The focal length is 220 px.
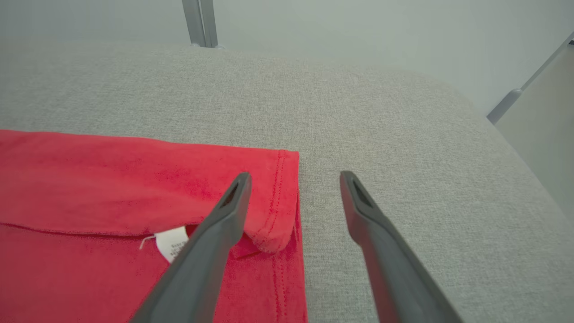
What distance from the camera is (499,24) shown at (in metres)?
0.546

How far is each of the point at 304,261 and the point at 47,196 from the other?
0.595 ft

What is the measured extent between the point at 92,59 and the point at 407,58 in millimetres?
715

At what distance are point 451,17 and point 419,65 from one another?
13.4cm

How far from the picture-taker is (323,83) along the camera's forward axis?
298 millimetres

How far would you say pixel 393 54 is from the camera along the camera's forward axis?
0.621 m

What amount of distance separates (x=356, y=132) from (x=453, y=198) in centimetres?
10.9

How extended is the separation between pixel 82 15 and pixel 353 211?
82.7cm

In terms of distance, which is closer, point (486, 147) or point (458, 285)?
point (458, 285)

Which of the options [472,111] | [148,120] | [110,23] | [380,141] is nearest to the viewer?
[148,120]

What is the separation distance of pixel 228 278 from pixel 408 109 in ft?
0.922

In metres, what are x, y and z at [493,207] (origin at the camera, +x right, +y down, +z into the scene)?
(0.198, 0.044, 0.204)

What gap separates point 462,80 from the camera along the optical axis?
2.211 feet

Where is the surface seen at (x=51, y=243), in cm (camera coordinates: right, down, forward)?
(-14.8, 5.2, 13.3)

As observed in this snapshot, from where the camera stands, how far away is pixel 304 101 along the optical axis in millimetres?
263

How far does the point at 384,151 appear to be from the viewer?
0.226 meters

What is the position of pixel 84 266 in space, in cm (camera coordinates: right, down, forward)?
(-12.1, 6.3, 12.8)

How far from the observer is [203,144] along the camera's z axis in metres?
0.192

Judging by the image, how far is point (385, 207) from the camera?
185 mm

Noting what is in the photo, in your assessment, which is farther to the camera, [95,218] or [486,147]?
[486,147]

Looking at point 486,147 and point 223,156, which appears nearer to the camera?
point 223,156

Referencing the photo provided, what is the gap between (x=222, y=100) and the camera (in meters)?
0.243

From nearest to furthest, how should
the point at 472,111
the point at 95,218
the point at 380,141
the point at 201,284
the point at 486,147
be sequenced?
the point at 201,284, the point at 95,218, the point at 380,141, the point at 486,147, the point at 472,111
